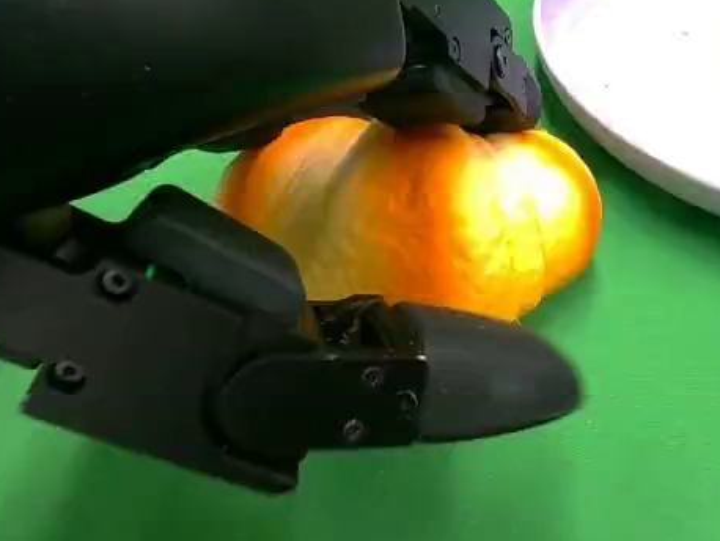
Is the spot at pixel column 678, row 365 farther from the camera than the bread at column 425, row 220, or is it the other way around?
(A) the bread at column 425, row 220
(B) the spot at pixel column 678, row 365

B

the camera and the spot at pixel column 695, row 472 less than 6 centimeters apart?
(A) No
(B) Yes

A

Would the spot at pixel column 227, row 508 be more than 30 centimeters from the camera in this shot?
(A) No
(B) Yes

A

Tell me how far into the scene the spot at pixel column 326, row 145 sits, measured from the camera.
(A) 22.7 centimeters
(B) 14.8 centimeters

B

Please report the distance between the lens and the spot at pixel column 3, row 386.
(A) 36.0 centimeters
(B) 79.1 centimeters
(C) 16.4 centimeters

C

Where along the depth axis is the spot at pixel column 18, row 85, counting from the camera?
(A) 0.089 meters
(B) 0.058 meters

B

